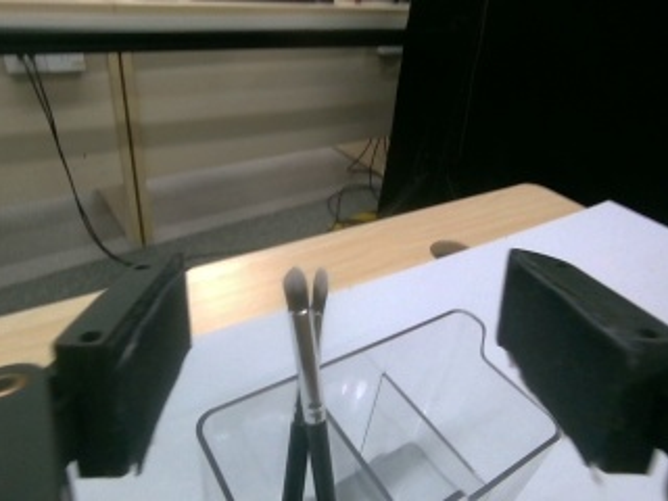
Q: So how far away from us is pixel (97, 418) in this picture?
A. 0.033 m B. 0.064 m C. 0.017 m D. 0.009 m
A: B. 0.064 m
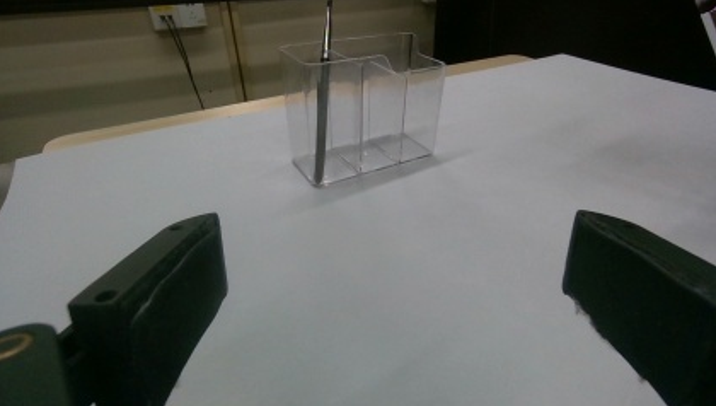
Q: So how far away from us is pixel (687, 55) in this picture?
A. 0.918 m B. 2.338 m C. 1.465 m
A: A. 0.918 m
